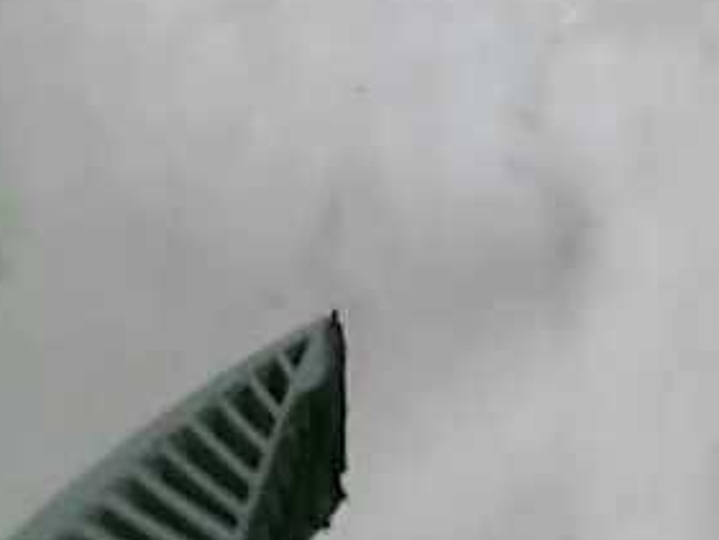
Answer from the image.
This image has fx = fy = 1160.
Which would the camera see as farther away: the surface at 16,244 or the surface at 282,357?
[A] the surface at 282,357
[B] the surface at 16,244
[B] the surface at 16,244
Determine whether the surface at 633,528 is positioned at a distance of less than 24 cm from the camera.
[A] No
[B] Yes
[B] Yes
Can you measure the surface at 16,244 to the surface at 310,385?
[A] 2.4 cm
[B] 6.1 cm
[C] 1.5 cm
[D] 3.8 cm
[B] 6.1 cm
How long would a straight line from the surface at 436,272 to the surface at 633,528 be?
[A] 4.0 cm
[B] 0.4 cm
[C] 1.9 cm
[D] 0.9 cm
[A] 4.0 cm
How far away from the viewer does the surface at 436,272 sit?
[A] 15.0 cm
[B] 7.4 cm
[A] 15.0 cm
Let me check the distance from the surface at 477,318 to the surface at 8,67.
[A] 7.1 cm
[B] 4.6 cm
[A] 7.1 cm
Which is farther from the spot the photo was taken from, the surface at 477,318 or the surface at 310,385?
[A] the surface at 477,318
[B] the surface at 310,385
[A] the surface at 477,318
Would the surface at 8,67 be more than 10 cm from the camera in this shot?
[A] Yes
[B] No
[A] Yes
